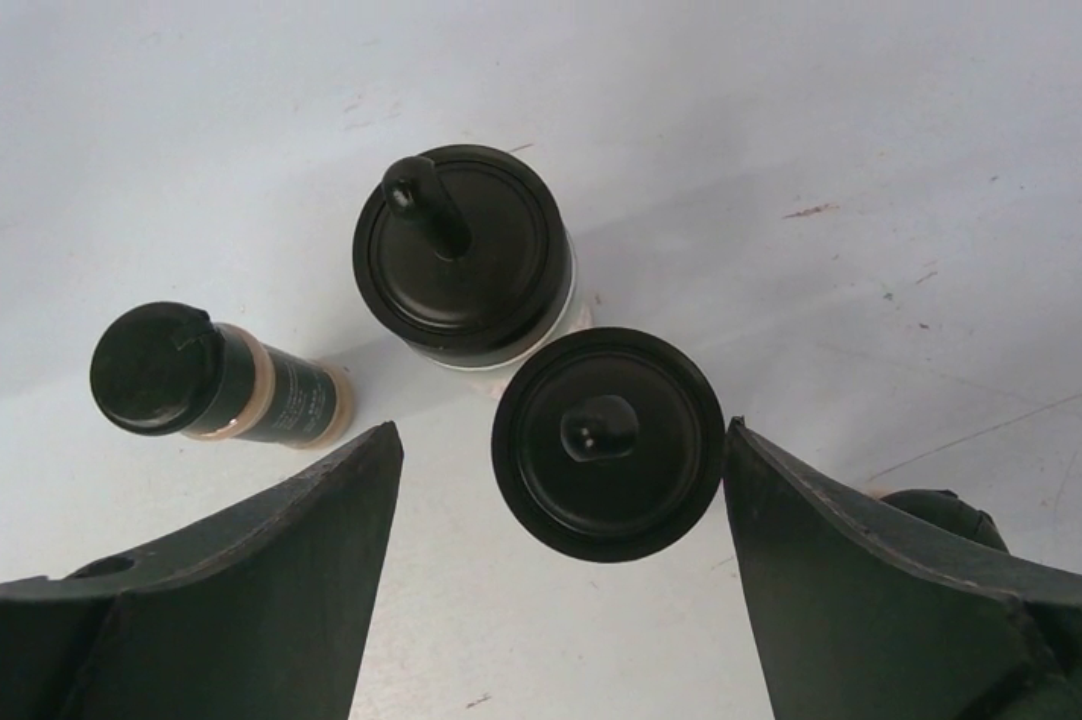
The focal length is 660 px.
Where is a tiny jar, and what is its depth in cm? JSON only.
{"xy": [464, 251], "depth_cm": 17.9}
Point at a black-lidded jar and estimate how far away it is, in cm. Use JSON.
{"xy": [187, 375], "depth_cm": 19.1}
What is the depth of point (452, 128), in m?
0.313
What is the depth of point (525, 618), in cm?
27.0
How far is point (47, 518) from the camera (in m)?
0.300
